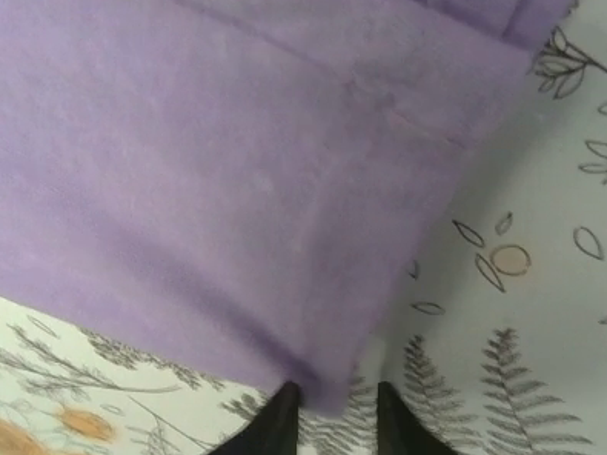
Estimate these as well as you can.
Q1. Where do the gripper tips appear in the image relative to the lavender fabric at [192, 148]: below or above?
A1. Below

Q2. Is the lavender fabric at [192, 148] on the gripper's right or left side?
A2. Left

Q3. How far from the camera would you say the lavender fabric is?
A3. ~114 millimetres

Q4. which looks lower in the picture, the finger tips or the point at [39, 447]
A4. The point at [39, 447]

